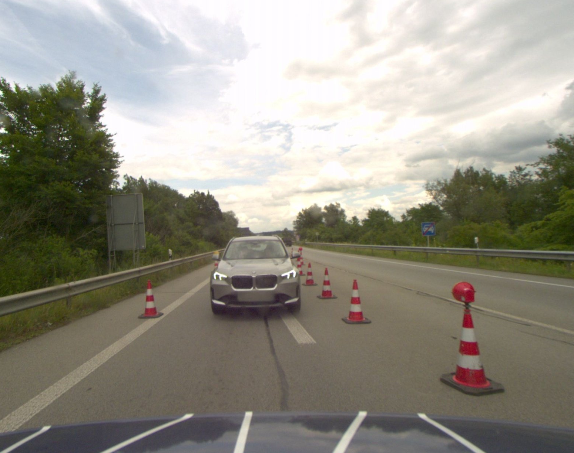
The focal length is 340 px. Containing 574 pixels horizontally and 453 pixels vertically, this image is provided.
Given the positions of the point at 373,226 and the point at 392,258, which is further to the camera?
the point at 373,226

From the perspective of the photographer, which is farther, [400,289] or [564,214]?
[564,214]

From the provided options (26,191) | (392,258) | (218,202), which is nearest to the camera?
(26,191)

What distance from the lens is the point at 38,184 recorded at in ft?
40.8

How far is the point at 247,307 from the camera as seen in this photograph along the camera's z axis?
6.15 m

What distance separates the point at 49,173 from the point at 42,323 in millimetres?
8175

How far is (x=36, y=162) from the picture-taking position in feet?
38.1

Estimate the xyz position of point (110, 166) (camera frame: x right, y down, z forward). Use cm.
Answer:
(-744, -249, 1347)

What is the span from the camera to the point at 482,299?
8796 mm

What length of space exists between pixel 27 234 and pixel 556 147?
87509mm

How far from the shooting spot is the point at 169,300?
9052 mm

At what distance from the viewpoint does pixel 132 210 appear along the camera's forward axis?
13.9 meters

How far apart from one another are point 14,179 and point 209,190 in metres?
38.2

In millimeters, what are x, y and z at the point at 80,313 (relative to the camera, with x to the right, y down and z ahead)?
(-4967, 2080, 7426)

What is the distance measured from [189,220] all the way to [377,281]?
121 ft

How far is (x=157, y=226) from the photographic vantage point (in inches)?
1010

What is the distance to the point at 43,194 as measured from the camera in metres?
11.7

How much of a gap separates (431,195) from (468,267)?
120 feet

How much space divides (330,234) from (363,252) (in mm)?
43385

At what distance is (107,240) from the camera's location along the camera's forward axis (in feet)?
49.9

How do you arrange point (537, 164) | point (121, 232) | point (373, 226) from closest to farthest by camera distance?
1. point (121, 232)
2. point (373, 226)
3. point (537, 164)

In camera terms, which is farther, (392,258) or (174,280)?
(392,258)

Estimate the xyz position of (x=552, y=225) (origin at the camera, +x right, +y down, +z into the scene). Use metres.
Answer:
(12.12, 0.04, 17.21)
